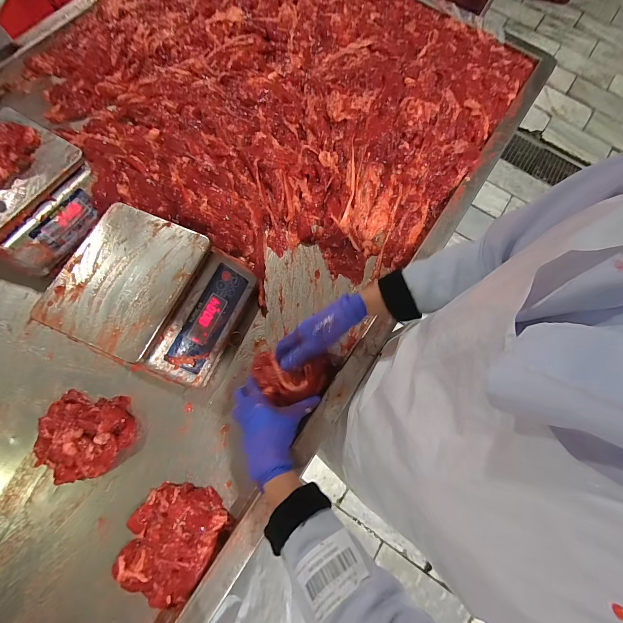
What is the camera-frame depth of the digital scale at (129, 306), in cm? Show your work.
Opposite edges: (72, 254), (233, 331)
Physical size parallel to the image plane ≈ 30.6 cm
Size in the image = √((233 − 72)² + (331 − 254)²) = 178 px
Focal length ≈ 300 px
Depth = focal length × physical size / size in the image = 300 × 30.6 / 178 = 51.6 cm
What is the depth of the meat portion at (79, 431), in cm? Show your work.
Opposite edges: (36, 436), (137, 436)
Physical size parallel to the image plane ≈ 16.0 cm
Size in the image = 137 − 36 = 101 px
Depth = focal length × physical size / size in the image = 300 × 16.0 / 101 = 47.5 cm
